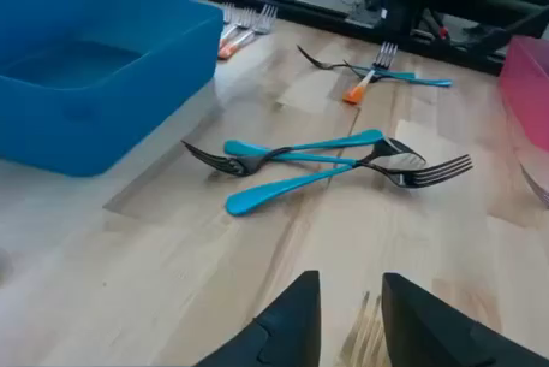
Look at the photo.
Say the depth of the orange-handled fork @ (354, 95).
A) 18.1 inches
B) 32.1 inches
-> A
Quick one: fingertip distance to the teal fork handle @ (245, 200)?
A) 10.4 inches
B) 4.7 inches
C) 7.0 inches
D) 15.4 inches
-> C
Could you work out how far sideways the hand must move to line up with the orange-handled fork @ (354, 95)?
A) right: 1.3 inches
B) left: 1.3 inches
-> A
Which horizontal and vertical shift centers the end effector on the blue bin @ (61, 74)?
A) right: 10.5 inches, up: 2.4 inches
B) right: 10.5 inches, down: 2.4 inches
C) left: 10.5 inches, up: 2.4 inches
D) left: 10.5 inches, down: 2.4 inches
-> C
If we only count the gripper's forward direction, how far is the blue bin from the fingertips?
A) 18.9 inches
B) 28.9 inches
C) 44.2 inches
D) 12.3 inches
-> D
